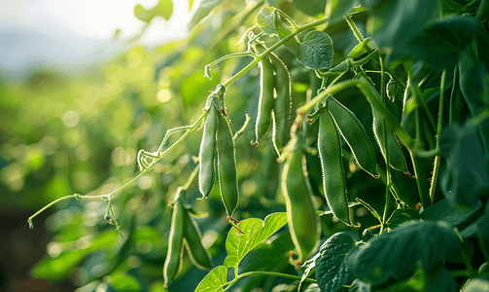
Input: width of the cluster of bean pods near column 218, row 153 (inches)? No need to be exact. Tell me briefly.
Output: Maybe 1 inch.
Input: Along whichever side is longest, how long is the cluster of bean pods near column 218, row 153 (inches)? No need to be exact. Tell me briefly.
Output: About 4 inches, I think.
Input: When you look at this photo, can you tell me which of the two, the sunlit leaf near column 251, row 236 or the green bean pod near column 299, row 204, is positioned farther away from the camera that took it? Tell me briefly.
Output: The sunlit leaf.
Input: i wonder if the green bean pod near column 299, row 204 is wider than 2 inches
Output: nope
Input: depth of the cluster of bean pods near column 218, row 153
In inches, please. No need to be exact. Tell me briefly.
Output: Approximately 12 inches.
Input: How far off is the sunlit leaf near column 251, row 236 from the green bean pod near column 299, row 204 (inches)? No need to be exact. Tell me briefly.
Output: It comes to 3 inches.
